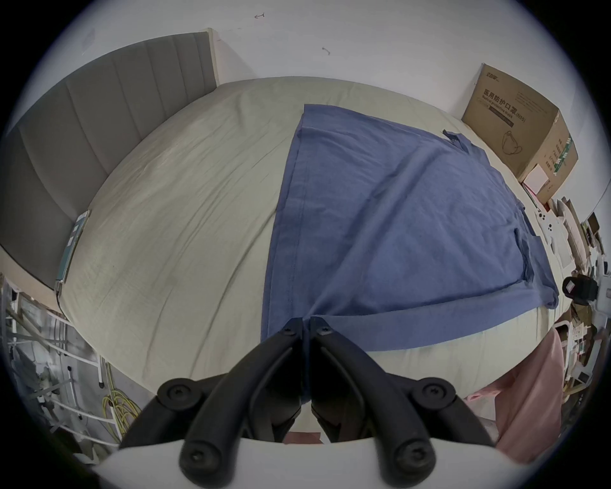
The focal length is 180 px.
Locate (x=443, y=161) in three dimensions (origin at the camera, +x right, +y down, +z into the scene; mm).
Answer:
(297, -181, 288)

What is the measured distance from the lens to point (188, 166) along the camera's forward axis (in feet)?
0.779

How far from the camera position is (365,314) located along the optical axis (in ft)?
0.454

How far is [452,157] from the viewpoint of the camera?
1.011 feet

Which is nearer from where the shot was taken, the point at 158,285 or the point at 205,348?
the point at 205,348

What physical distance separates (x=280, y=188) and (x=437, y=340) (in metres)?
0.234

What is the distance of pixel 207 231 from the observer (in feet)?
0.578

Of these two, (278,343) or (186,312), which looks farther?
(186,312)

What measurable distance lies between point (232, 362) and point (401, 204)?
24.9cm

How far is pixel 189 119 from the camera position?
0.361 metres

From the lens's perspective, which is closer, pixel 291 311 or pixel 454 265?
pixel 291 311

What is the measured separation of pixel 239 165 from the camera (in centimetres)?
23.3

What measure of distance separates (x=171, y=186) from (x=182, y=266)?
147mm

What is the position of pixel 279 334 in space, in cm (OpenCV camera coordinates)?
(-1.4, 4.7, 8.8)

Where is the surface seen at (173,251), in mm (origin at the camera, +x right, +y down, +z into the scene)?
(-143, 7, 163)

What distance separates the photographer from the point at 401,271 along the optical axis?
160 mm

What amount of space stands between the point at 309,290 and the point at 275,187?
5.11 inches

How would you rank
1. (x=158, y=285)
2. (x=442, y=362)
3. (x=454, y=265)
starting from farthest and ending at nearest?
(x=454, y=265) → (x=158, y=285) → (x=442, y=362)

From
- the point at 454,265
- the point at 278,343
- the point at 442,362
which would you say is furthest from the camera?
the point at 454,265

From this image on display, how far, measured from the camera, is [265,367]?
0.202ft

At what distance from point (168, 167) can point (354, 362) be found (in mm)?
369

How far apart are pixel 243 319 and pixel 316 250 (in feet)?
0.292

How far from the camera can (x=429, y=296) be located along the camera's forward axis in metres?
0.148
